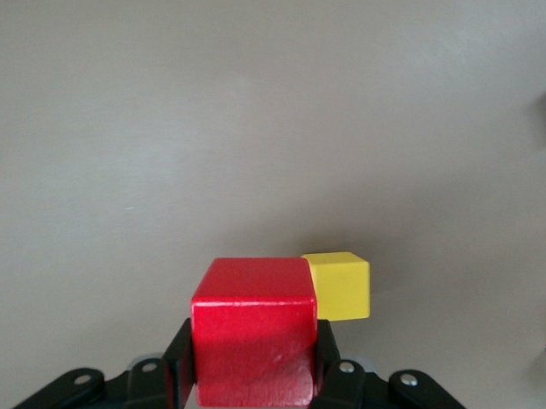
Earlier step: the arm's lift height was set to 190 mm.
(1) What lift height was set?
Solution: 190 mm.
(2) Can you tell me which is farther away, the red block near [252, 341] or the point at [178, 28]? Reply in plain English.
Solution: In this photo, of the red block near [252, 341] and the point at [178, 28], the more distant one is the point at [178, 28].
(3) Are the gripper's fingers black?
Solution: Yes, the gripper's fingers are black.
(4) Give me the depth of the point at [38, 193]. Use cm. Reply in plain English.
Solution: Judging by eye, the point at [38, 193] is 29.9 centimetres from the camera.
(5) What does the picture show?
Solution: A red block sits between two black gripper fingers, with a yellow block just behind it on a plain grey surface.
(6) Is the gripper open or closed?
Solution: Closed around a red block.
